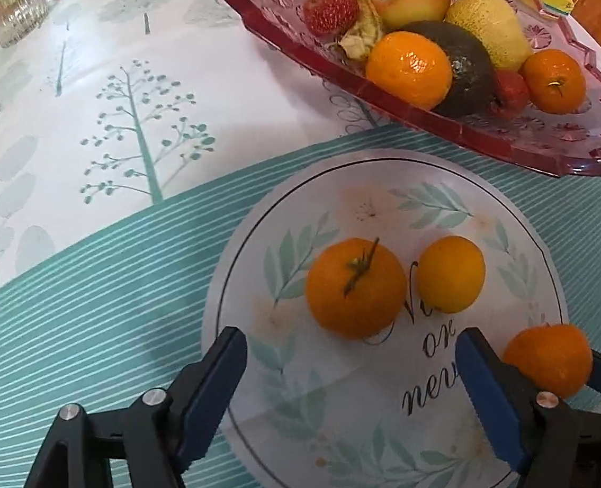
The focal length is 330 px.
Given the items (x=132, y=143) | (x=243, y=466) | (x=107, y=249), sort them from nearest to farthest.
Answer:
(x=243, y=466) < (x=107, y=249) < (x=132, y=143)

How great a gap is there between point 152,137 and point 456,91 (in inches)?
6.64

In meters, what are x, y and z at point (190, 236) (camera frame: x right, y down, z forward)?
(-0.053, -0.003, 0.151)

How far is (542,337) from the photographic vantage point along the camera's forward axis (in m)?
0.11

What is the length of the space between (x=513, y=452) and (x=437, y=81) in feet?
0.46

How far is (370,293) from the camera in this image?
120 mm

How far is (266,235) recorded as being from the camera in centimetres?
15.3

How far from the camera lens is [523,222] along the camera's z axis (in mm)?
166

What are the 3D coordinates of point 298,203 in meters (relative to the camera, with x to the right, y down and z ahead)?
(-0.001, -0.020, 0.159)

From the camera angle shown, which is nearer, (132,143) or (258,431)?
(258,431)

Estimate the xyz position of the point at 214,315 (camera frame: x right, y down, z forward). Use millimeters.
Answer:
(-39, 31, 139)

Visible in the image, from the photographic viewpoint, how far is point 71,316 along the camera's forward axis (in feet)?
0.44

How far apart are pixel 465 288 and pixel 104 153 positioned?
20.5 centimetres

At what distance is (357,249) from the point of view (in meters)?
0.13

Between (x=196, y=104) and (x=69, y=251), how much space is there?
11.1cm

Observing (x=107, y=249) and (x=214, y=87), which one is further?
(x=214, y=87)

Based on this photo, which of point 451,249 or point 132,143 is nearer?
point 451,249

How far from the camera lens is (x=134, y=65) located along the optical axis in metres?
0.19

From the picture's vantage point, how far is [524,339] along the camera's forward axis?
0.367ft

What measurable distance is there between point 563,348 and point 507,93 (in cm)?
14.5

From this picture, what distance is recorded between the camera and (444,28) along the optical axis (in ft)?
0.46

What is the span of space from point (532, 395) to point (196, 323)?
131mm

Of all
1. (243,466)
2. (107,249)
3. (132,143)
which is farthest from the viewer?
(132,143)
